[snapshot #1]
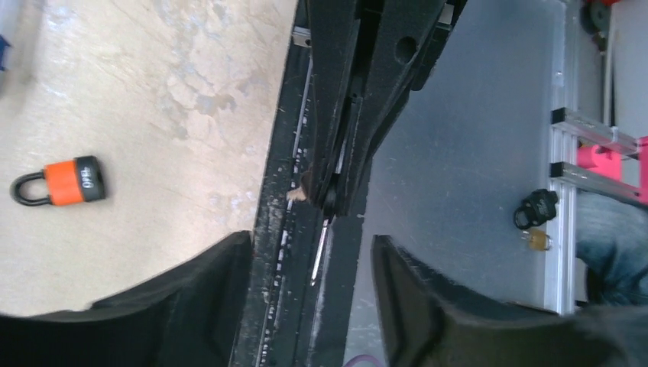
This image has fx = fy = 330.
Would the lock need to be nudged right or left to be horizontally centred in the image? Right.
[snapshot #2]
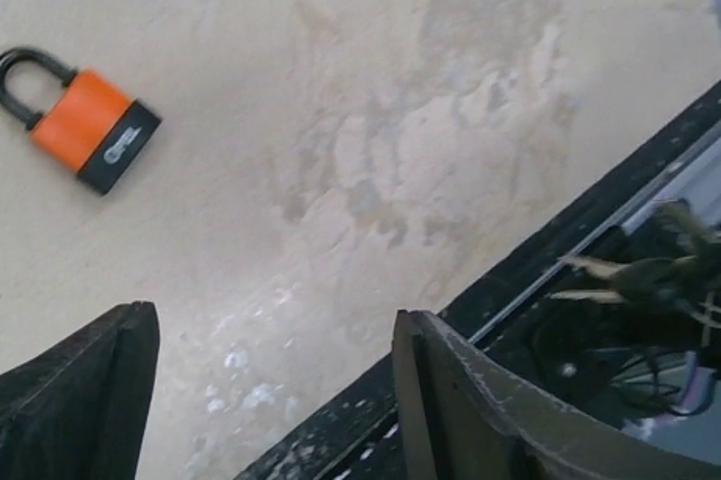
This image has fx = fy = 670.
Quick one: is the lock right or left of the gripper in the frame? Left.
